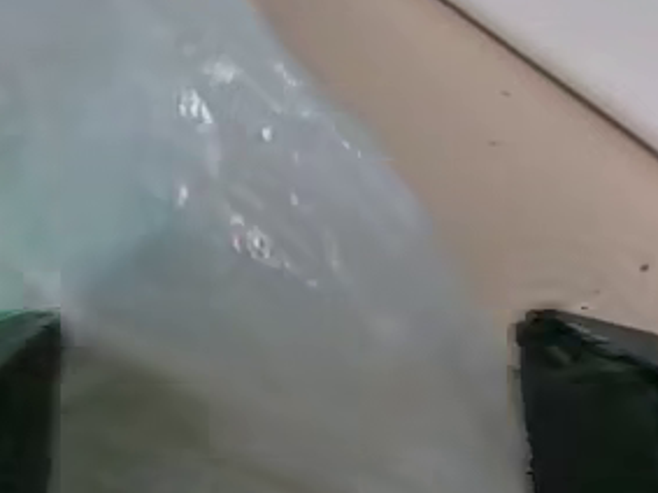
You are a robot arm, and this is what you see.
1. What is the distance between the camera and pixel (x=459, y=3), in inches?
12.5 in
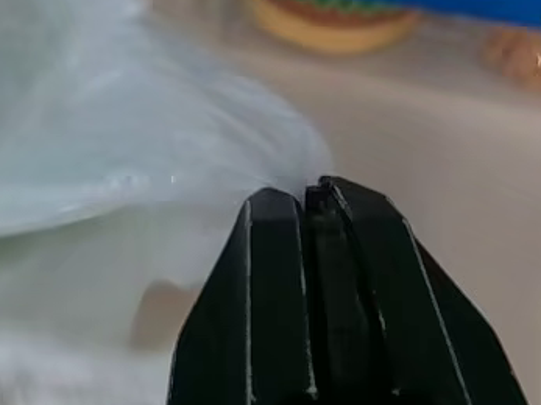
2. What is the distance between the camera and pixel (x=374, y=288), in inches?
2.6 in
